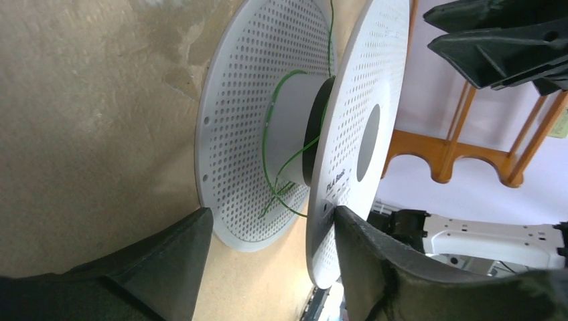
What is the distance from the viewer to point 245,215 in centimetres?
19.9

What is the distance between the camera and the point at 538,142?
0.538 m

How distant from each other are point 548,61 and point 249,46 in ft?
0.794

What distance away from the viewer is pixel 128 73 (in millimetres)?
102

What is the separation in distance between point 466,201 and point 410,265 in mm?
891

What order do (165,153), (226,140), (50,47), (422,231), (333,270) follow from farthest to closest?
(422,231) → (333,270) → (226,140) → (165,153) → (50,47)

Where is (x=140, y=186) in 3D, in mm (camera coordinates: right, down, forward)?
(-61, 9, 118)

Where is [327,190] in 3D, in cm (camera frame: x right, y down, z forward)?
(1.7, 1.2, 12.7)

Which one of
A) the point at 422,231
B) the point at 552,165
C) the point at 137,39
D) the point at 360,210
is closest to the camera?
the point at 137,39

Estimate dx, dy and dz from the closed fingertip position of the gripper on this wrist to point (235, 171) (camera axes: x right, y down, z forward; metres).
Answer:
(-0.024, -0.020, 0.027)

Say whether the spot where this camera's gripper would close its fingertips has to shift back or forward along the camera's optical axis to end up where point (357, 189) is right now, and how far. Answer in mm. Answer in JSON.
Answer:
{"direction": "forward", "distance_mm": 38}

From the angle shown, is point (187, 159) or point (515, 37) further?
point (515, 37)

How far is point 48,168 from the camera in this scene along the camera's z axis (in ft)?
0.284

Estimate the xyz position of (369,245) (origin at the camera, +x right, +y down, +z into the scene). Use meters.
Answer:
(0.026, 0.027, 0.093)

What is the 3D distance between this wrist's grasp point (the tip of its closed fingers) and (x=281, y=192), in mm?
92

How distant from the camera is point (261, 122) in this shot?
7.46 inches

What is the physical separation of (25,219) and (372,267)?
0.104 meters

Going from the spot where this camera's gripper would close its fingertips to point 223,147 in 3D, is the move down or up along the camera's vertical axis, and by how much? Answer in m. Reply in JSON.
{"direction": "up", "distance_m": 0.034}

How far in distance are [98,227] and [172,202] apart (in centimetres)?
3.5

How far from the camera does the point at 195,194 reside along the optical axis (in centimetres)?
15.0

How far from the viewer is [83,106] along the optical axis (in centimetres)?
9.1

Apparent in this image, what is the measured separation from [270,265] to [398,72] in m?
0.200

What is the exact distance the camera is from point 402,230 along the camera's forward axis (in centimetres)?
56.0

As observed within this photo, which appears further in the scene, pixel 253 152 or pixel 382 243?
pixel 253 152

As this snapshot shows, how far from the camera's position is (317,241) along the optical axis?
0.437 feet

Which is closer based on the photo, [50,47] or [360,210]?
[50,47]

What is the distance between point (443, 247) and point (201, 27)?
0.558 m
